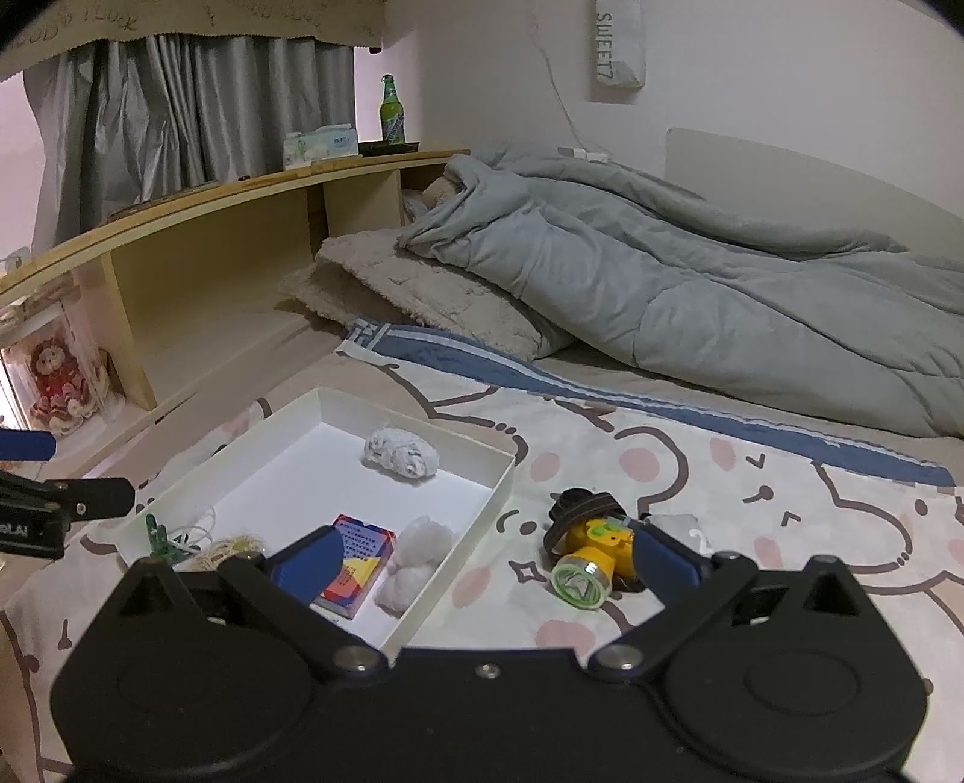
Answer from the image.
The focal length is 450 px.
A list of the two items meant to run from right to left was accidentally written left to right. Which item heads that mistaken list, the yellow headlamp or the white cotton puff?

the white cotton puff

If a reach ended at the yellow headlamp instead of the white cotton puff, which way must the arm go to fix it, left or right?

left

